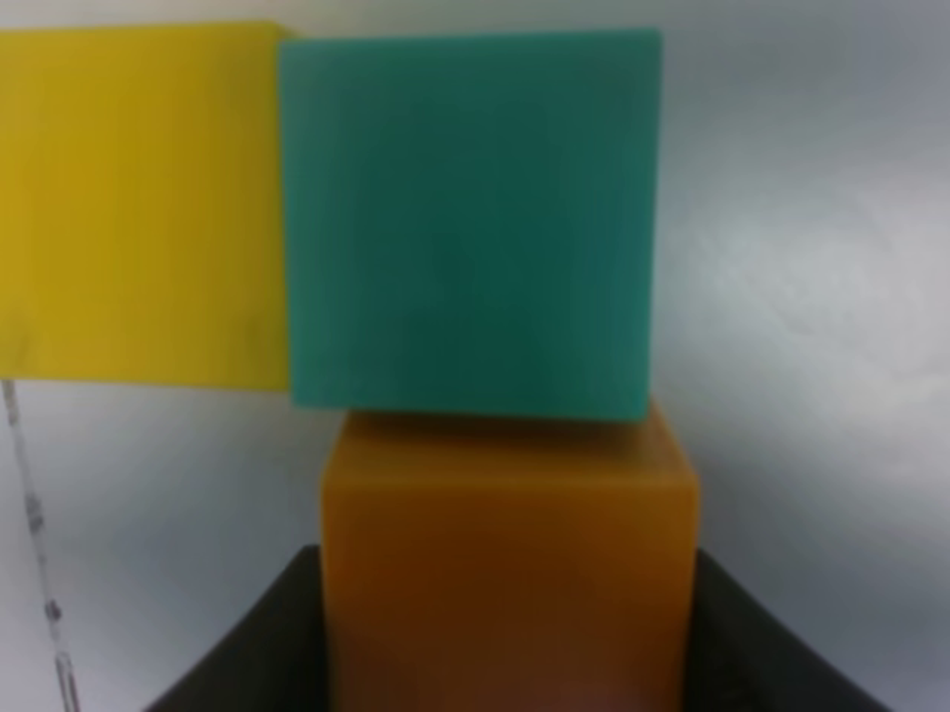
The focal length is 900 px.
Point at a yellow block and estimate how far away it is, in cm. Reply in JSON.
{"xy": [141, 208], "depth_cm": 12.8}
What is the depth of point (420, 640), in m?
0.10
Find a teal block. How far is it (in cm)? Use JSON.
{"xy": [466, 224], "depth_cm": 9.7}
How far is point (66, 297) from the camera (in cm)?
13.3
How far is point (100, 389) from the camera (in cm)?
15.5
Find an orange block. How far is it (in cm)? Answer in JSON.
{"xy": [503, 564], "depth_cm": 9.8}
